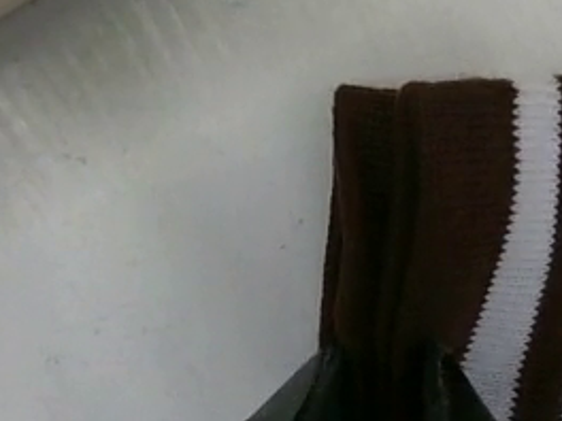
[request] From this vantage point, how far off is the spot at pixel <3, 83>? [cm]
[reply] 14.3 centimeters
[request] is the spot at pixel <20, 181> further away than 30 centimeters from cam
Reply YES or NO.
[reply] NO
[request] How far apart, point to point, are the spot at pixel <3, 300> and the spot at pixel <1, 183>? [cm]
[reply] 2.0 centimeters
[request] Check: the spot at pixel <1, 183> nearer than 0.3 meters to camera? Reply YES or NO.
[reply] YES
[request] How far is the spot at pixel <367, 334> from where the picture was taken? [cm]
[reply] 14.2 centimeters
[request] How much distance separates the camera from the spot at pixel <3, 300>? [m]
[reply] 0.150 meters
